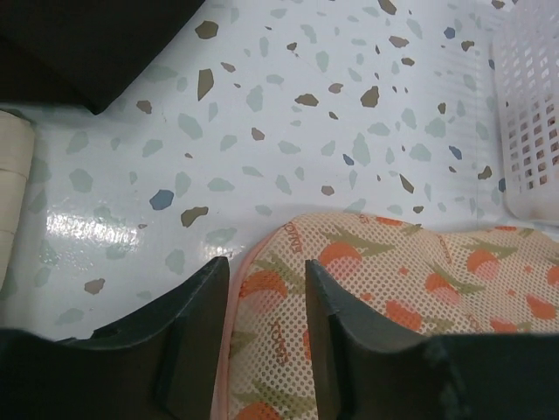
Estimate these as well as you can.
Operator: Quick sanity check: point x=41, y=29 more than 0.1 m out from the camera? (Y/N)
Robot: Y.
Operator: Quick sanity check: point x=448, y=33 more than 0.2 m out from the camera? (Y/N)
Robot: Y.
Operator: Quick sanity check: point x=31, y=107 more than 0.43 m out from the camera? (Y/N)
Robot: N.
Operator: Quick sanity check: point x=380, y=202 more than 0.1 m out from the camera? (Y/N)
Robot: Y.
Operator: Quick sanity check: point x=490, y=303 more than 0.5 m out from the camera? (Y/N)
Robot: N.
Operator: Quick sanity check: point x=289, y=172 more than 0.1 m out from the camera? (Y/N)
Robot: Y.
